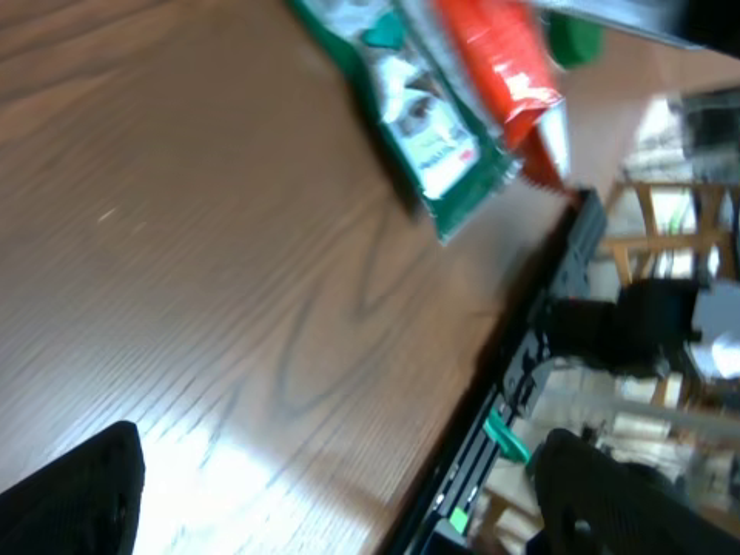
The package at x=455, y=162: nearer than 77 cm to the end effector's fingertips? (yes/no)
Yes.
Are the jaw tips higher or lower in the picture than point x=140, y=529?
Higher.
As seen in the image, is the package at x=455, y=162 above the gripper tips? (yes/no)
Yes.
